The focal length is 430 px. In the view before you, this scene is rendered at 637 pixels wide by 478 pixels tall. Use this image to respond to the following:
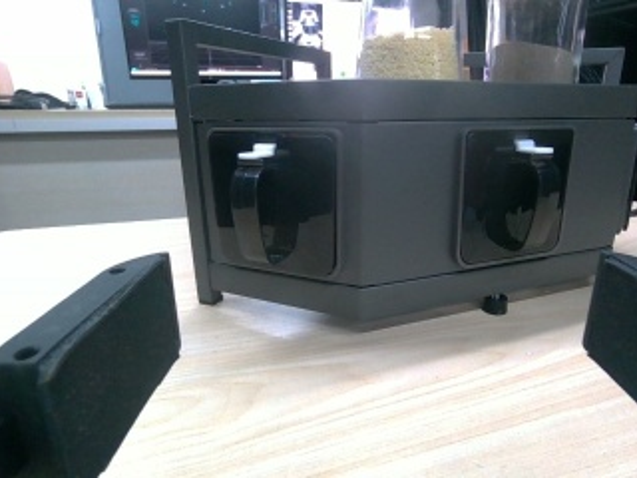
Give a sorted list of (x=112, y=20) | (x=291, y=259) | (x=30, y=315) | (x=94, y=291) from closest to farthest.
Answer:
(x=94, y=291)
(x=291, y=259)
(x=30, y=315)
(x=112, y=20)

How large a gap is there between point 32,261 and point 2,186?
1.190m

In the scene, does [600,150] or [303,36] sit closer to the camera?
[600,150]

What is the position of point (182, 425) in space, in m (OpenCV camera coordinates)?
(-0.067, 0.092, 0.216)

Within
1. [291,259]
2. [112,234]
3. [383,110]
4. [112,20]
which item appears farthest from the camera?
[112,20]

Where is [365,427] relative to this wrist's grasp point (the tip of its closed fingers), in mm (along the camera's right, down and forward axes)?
(8, 84, 97)

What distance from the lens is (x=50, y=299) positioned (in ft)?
1.219

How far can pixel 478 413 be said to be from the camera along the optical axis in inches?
8.50

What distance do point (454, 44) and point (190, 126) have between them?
198 millimetres

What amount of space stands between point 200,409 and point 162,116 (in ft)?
4.756

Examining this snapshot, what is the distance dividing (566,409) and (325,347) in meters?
0.142

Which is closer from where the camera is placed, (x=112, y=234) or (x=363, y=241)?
(x=363, y=241)

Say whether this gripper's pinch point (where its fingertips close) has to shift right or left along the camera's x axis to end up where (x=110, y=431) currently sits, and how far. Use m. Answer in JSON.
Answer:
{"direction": "left", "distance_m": 0.049}

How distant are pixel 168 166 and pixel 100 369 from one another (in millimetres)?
1605

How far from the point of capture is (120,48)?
1729mm

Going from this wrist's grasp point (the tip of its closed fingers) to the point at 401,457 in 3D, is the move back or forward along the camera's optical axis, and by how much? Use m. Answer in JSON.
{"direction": "forward", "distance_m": 0.077}

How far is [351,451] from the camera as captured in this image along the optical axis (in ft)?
0.640

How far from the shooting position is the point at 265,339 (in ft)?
0.974

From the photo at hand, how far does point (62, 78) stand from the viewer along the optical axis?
315.2cm

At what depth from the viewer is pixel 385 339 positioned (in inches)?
11.49

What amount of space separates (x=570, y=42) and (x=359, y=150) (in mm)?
189

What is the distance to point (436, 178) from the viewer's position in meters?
0.275

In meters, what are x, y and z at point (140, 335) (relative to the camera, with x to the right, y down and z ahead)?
(-0.033, 0.018, 0.082)

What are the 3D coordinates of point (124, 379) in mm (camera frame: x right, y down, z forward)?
(-34, 25, 77)

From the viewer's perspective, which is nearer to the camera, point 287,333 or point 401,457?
point 401,457

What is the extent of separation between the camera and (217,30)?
31.7 centimetres

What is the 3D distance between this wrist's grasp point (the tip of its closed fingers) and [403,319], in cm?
21.8
